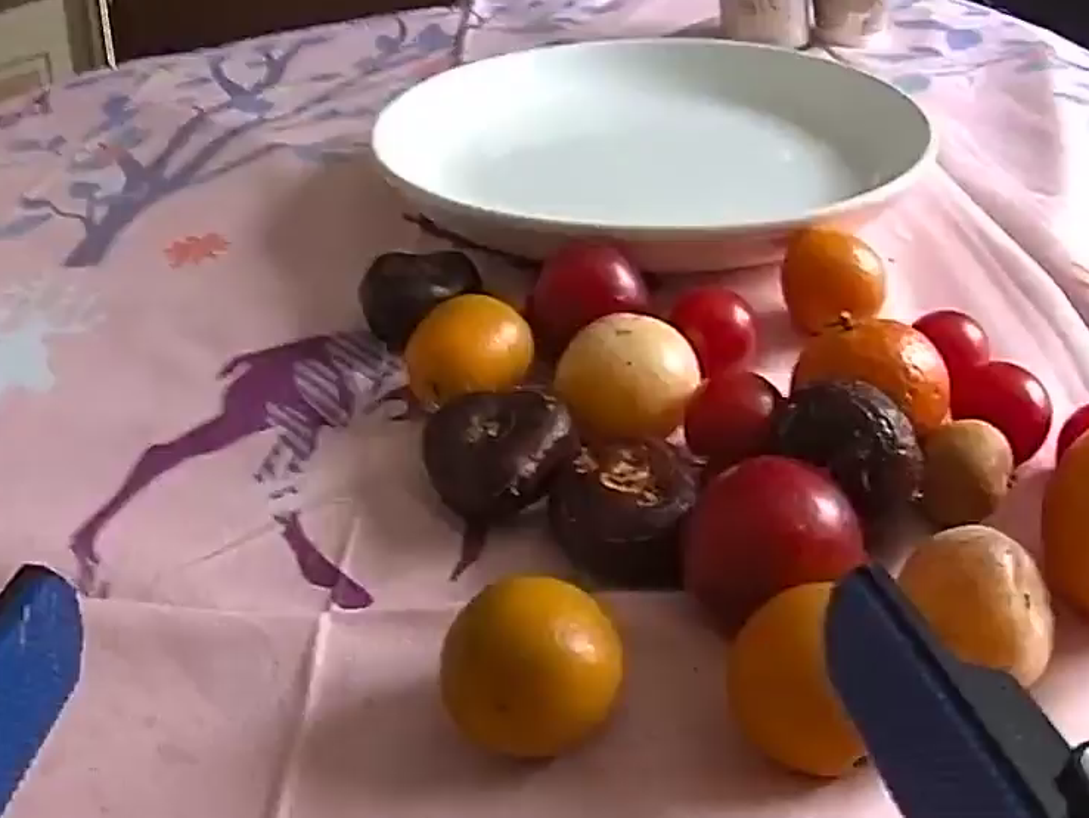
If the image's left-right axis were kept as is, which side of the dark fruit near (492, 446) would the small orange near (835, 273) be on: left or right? right
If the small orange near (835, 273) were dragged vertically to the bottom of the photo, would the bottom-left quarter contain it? no
